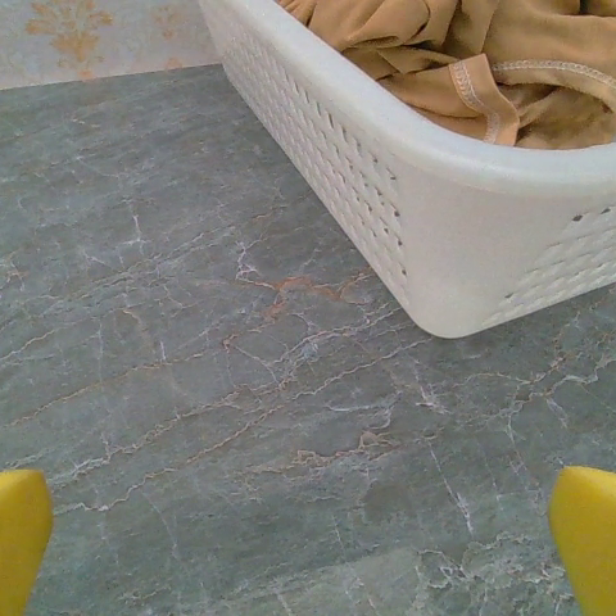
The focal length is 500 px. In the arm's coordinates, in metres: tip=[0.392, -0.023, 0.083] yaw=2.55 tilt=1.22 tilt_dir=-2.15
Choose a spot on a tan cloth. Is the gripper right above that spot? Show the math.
Tan cloth: at (530, 73)
Spot straight below the gripper: (308, 593)
Gap right in the picture ~ 0.119 m
Gap up in the picture ~ 0.221 m
Picture right, in the arm's axes = (cos(yaw), sin(yaw)) = (cos(2.55), sin(2.55)) = (-0.830, 0.558)
Picture up, in the arm's axes = (-sin(yaw), cos(yaw)) = (-0.558, -0.830)
Move = gap right * picture right + gap up * picture up = 0.119 * (-0.830, 0.558) + 0.221 * (-0.558, -0.830) = (-0.222, -0.117) m
New position = tip + move = (0.392, -0.023) + (-0.222, -0.117) = (0.170, -0.140) m
Length of the move = sqrt((-0.222)**2 + (-0.117)**2) = 0.251 m
Lined up (within 0.02 m)? 0.251 >= 0.02, so no
